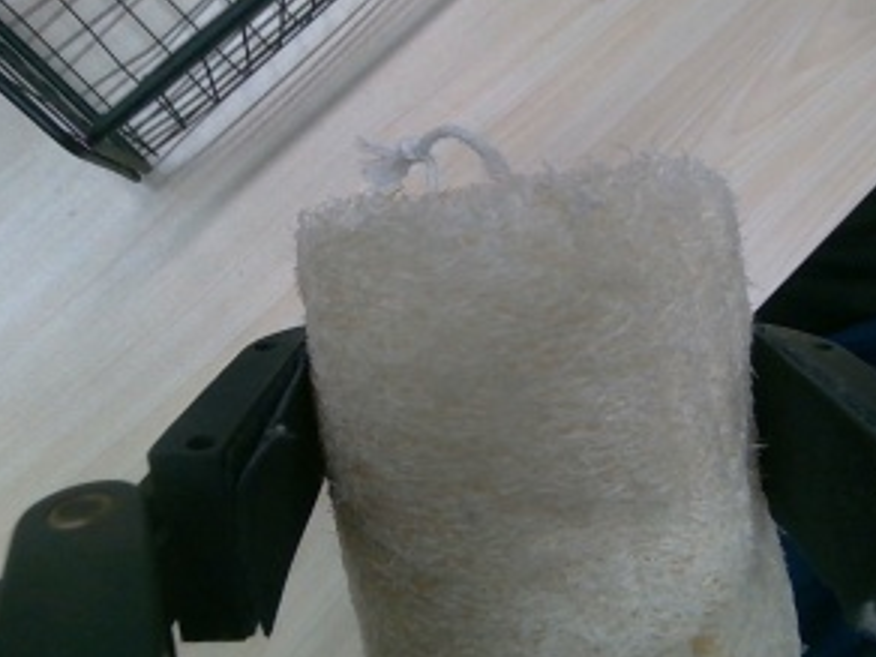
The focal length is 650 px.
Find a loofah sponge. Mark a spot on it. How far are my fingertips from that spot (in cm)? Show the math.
Where the fingertips would meet: pixel (529, 370), depth ≈ 11.4 cm
Loofah sponge: pixel (544, 430), depth ≈ 7.4 cm
Ahead = object depth − fingertip depth = 7.4 − 11.4 = -4.0 cm
Right of the fingertips ≈ -0.2 cm
Down from the fingertips ≈ 0.4 cm
Total distance = √(ahead² + right² + down²) = √((-4.0)² + (-0.2)² + 0.4²) = 4.0 cm
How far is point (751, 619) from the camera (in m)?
0.081
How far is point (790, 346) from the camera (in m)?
0.088
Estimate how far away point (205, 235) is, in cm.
22.1
